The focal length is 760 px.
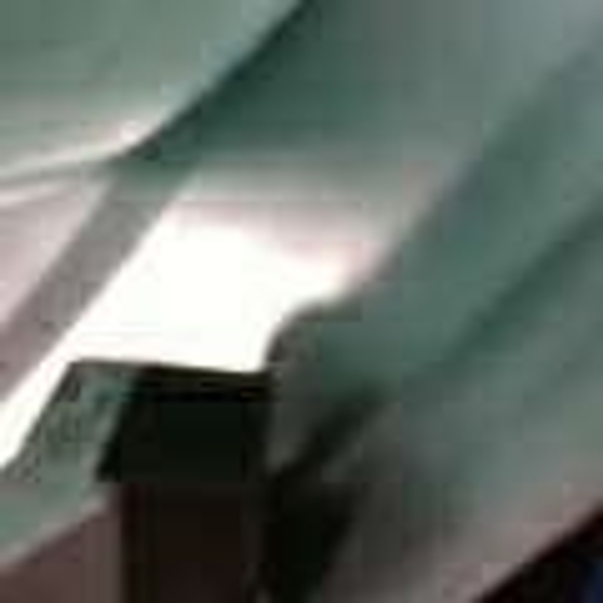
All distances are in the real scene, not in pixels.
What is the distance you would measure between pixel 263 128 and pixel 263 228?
0.051 feet

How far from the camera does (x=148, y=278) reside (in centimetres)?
13.1

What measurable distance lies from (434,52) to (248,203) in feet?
0.119

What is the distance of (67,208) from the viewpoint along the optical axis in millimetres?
137

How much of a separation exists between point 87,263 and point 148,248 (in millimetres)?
14

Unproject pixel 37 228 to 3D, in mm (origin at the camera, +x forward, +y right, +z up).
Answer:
(139, -52, 18)

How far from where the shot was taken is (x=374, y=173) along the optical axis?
0.113 meters

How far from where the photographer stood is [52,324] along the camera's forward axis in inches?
5.54

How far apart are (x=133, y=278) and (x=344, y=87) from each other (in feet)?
0.161

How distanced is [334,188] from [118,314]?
46 mm

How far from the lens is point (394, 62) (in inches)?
4.31

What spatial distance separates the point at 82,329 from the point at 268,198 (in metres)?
0.044

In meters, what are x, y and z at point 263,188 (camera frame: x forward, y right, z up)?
(0.120, -0.010, 0.022)

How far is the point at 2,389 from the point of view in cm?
14.8

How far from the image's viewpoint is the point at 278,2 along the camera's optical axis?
4.61 inches

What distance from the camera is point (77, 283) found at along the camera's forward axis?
5.41 inches

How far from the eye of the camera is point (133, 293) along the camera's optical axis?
13.2cm

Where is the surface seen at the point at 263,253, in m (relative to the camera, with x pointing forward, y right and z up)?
(0.121, -0.010, 0.011)
